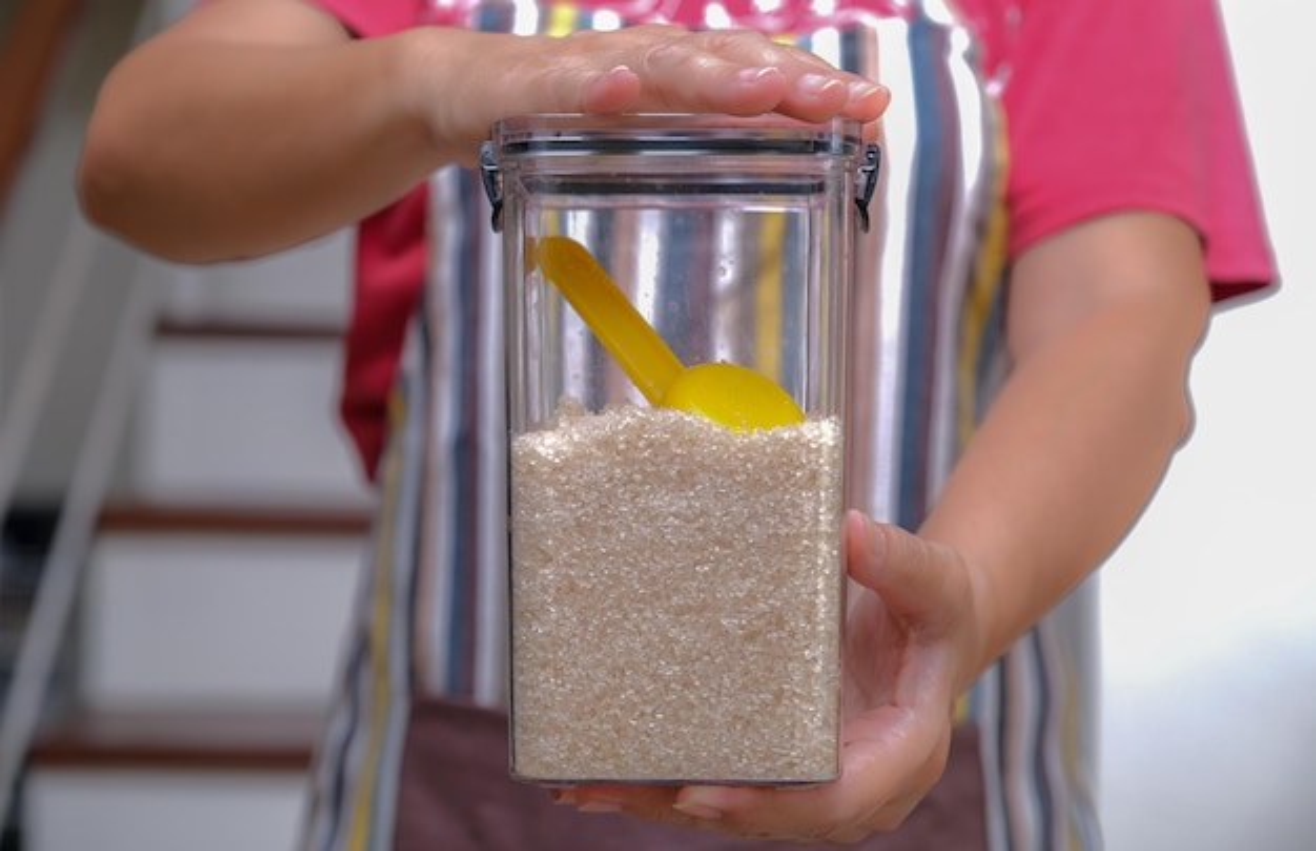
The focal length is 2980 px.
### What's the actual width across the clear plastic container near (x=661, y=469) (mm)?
112 mm

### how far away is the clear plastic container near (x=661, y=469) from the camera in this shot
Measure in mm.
1001 mm

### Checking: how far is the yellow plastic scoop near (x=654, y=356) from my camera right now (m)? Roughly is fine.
1.02 m

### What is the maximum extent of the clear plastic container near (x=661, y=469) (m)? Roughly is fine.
0.23 m

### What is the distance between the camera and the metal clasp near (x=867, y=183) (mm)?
1063 mm

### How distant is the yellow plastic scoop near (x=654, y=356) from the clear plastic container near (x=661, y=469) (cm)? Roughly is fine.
4 cm

